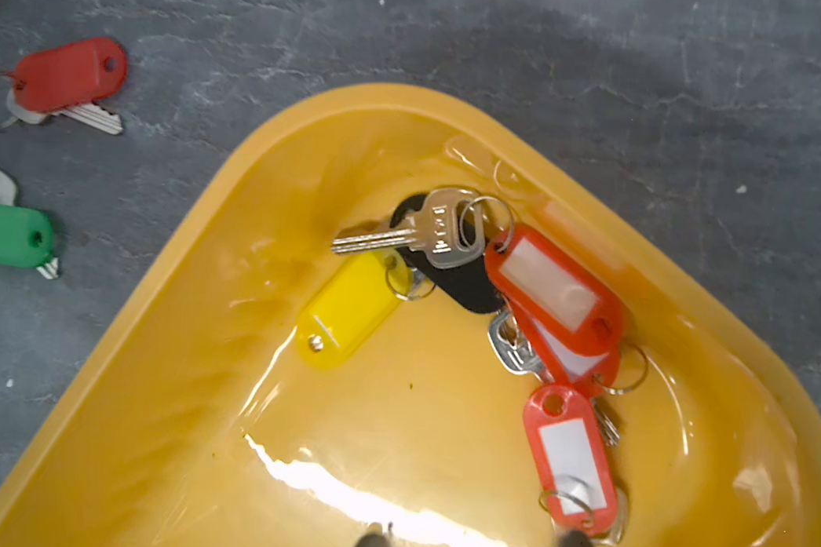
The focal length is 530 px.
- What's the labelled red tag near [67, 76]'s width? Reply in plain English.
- Edge to edge, the labelled red tag near [67, 76] spans 2.3cm.
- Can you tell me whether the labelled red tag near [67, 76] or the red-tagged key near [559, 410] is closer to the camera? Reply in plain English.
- When the labelled red tag near [67, 76] and the red-tagged key near [559, 410] are compared by distance to the camera, the closer is the red-tagged key.
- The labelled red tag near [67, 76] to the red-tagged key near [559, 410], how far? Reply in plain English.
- The actual distance between the labelled red tag near [67, 76] and the red-tagged key near [559, 410] is close to 22.1cm.
